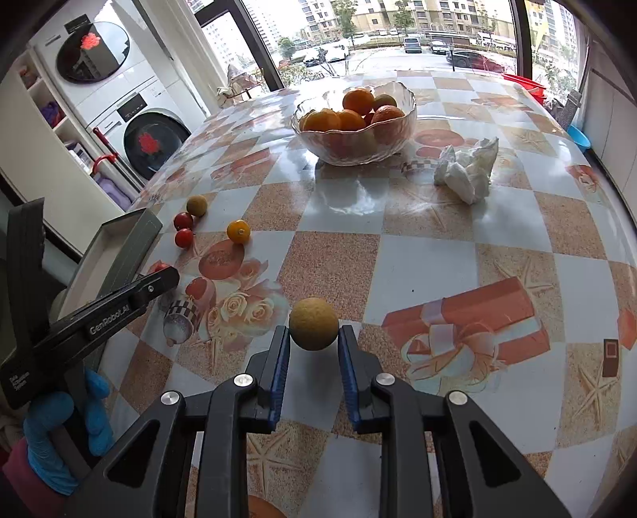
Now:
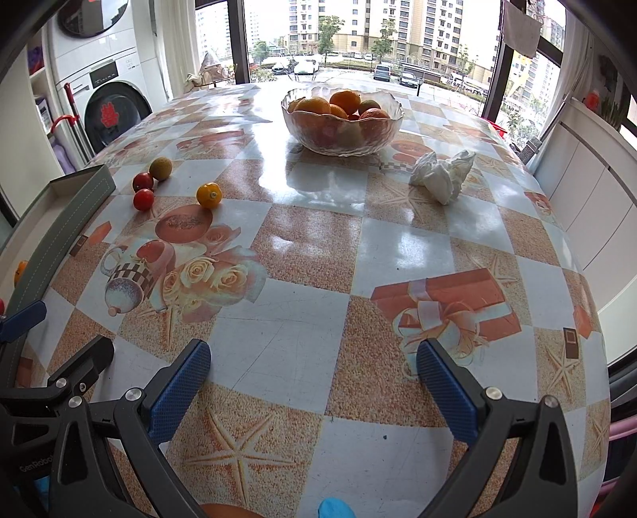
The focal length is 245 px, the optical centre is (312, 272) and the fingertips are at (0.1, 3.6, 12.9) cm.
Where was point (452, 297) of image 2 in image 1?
[470, 318]
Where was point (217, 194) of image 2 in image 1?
[245, 230]
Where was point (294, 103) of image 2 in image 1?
[303, 119]
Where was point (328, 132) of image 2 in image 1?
[340, 145]
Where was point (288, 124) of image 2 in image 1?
[303, 142]
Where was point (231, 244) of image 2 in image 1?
[261, 278]
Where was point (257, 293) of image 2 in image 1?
[281, 325]
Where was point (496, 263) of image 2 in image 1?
[529, 267]
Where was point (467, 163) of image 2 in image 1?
[491, 150]
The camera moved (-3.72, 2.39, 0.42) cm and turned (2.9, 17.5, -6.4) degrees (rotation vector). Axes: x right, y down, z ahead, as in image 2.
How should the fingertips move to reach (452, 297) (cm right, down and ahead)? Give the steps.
Match in image 1: (470, 318)
Lens distortion: significant, but it mostly cancels in the depth
With the camera's turn undone = (470, 318) rotated by (-2.9, -17.5, 6.4) degrees = (375, 336)
Parallax in x = 375 − 452 = -77 px
Pixels from centre = 375 − 312 = 63 px
Depth = (focal length × move right − pixels from centre × move ahead) ÷ parallax = (245 × (-3.72) − 63 × 0.42) ÷ (-77) = (-911.4 − 26.46) ÷ (-77) = -937.86 ÷ (-77) = 12.2 cm
Right of the camera ≈ 8.0 cm
Down from the camera ≈ 1.4 cm
From the fingertips = (right, down, depth) − fingertips = (8.0, 1.4, 12.2) − (0.1, 3.6, 12.9) = (7.9, -2.2, -0.7) cm
Would the fingertips close on that exact spot? no
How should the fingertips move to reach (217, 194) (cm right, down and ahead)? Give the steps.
Match in image 1: (245, 230)
Lens distortion: too large to triangulate
Estimated depth ≈ 16.8 cm
Right of the camera ≈ -7.1 cm
Down from the camera ≈ -5.8 cm
From the fingertips = (right, down, depth) − fingertips = (-7.1, -5.8, 16.8) − (0.1, 3.6, 12.9) = (-7.2, -9.4, 3.9) cm
Would the fingertips close on that exact spot? no
